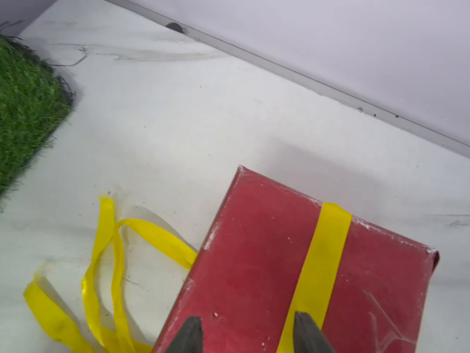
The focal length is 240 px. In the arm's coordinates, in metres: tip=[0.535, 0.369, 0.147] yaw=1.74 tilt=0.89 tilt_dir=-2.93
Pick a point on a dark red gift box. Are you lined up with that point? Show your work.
Dark red gift box: pixel (250, 278)
Spot straight below the gripper: (249, 321)
Error right in the image ~ 0.001 m
Error up in the image ~ 0.022 m
Image right, in the arm's axes = (cos(yaw), sin(yaw)) = (cos(1.74), sin(1.74)) = (-0.168, 0.986)
Image up, in the arm's axes = (-sin(yaw), cos(yaw)) = (-0.986, -0.168)
Move = error right * image right + error up * image up = 0.001 * (-0.168, 0.986) + 0.022 * (-0.986, -0.168) = (-0.022, -0.003) m
New position = tip + move = (0.535, 0.369) + (-0.022, -0.003) = (0.513, 0.366) m
Length of the move = sqrt((-0.022)**2 + (-0.003)**2) = 0.022 m
Lined up (within 0.02 m)? 0.022 >= 0.02, so no
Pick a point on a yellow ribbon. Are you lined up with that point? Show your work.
Yellow ribbon: pixel (326, 256)
Spot straight below the gripper: (249, 321)
Error right in the image ~ 0.046 m
Error up in the image ~ 0.034 m
Image right, in the arm's axes = (cos(yaw), sin(yaw)) = (cos(1.74), sin(1.74)) = (-0.168, 0.986)
Image up, in the arm's axes = (-sin(yaw), cos(yaw)) = (-0.986, -0.168)
Move = error right * image right + error up * image up = 0.046 * (-0.168, 0.986) + 0.034 * (-0.986, -0.168) = (-0.041, 0.040) m
New position = tip + move = (0.535, 0.369) + (-0.041, 0.040) = (0.494, 0.409) m
Length of the move = sqrt((-0.041)**2 + 0.040**2) = 0.057 m
Lined up (within 0.02 m)? 0.057 >= 0.02, so no
